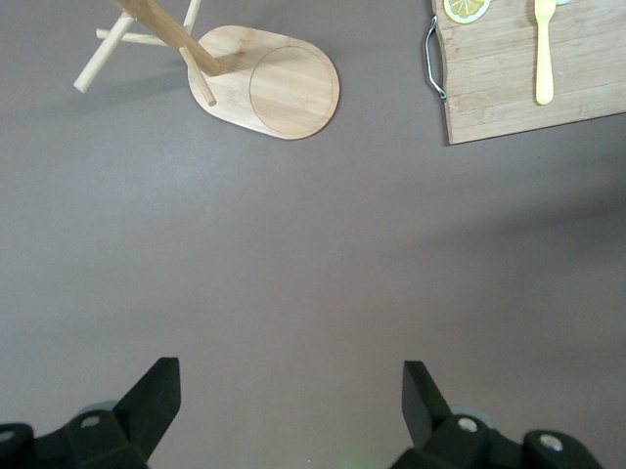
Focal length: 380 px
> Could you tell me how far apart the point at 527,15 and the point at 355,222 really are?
14in
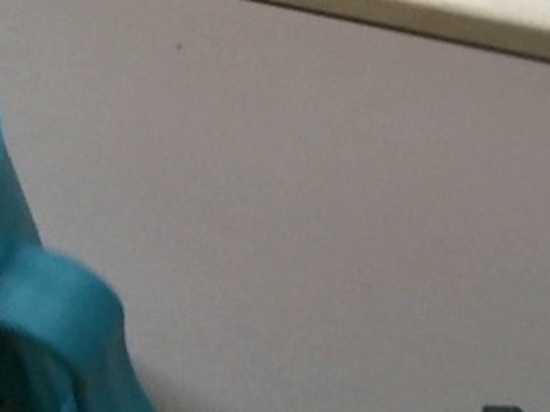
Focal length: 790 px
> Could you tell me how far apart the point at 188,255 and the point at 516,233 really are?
4in
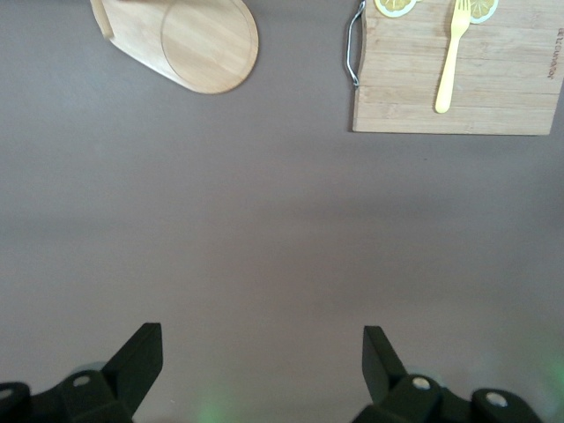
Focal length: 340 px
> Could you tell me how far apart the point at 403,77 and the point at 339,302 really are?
15in
